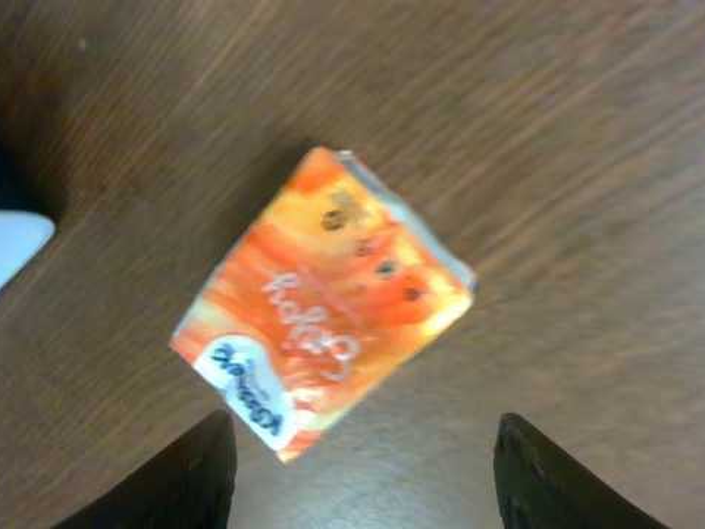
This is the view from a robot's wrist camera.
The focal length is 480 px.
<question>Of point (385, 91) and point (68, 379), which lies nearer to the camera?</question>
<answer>point (385, 91)</answer>
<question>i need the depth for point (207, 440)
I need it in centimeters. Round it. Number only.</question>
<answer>8</answer>
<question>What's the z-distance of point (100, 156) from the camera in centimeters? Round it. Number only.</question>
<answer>17</answer>
